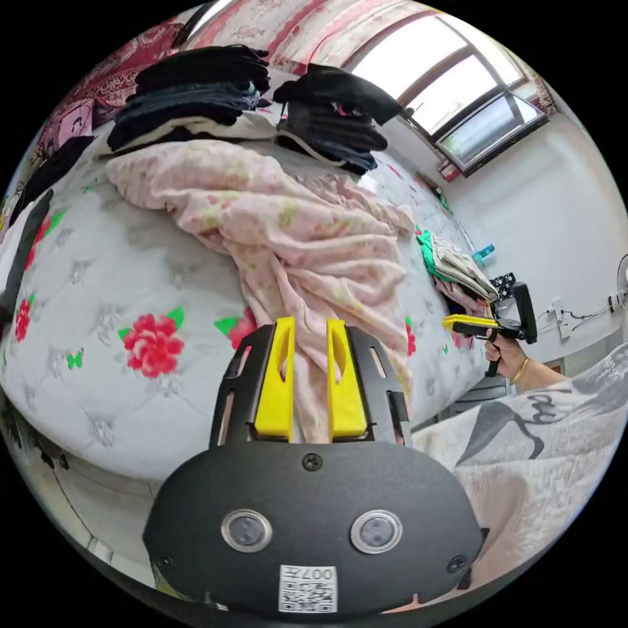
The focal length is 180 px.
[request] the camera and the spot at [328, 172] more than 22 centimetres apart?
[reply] yes
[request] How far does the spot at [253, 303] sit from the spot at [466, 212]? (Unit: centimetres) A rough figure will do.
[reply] 250 centimetres
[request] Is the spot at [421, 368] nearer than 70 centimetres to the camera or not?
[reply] yes
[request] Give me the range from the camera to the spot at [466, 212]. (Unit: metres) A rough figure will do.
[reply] 1.47 metres
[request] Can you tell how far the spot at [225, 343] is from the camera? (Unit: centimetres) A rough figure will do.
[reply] 23 centimetres
